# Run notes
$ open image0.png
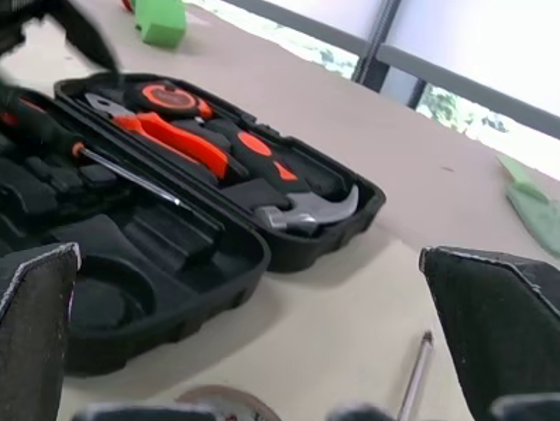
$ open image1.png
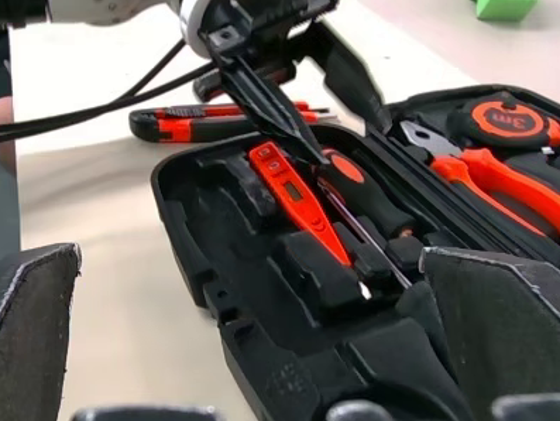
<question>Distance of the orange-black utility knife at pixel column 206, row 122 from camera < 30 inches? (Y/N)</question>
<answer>Y</answer>
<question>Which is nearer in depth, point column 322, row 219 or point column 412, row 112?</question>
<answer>point column 322, row 219</answer>
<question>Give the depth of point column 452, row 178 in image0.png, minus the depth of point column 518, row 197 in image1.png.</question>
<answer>10.9 inches</answer>
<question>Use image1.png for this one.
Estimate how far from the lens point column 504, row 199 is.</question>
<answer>12.9 inches</answer>
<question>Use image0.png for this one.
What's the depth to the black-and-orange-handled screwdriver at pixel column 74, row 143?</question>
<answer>13.2 inches</answer>
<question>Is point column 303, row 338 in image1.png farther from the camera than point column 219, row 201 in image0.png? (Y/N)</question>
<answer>N</answer>
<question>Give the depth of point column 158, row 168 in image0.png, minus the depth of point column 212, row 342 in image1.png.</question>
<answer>3.0 inches</answer>
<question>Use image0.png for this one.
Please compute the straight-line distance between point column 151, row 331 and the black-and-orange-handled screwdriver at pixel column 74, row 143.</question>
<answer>6.5 inches</answer>
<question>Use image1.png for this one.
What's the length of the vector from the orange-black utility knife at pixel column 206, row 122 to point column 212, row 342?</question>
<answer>7.2 inches</answer>
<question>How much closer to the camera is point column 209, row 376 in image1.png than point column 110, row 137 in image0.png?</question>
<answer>4.2 inches</answer>
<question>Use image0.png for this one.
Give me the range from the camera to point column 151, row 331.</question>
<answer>8.7 inches</answer>
